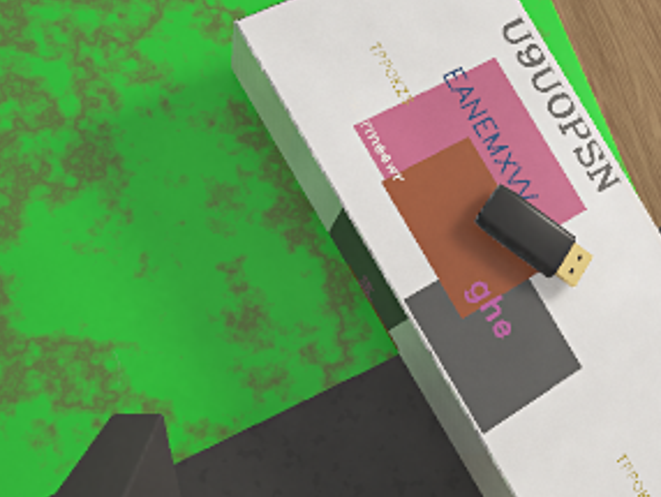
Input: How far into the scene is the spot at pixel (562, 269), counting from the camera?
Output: 28.0 centimeters
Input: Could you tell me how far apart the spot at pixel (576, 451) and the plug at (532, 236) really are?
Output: 7.7 centimeters
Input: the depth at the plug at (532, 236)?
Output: 28.0 centimeters
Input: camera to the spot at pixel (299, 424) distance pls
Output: 29.9 centimeters
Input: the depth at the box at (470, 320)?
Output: 27.7 centimeters
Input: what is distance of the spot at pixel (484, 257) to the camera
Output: 28.3 centimeters
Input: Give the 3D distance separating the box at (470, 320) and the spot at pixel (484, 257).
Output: 2.3 centimeters
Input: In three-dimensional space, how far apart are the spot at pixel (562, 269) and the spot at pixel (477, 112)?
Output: 6.7 centimeters
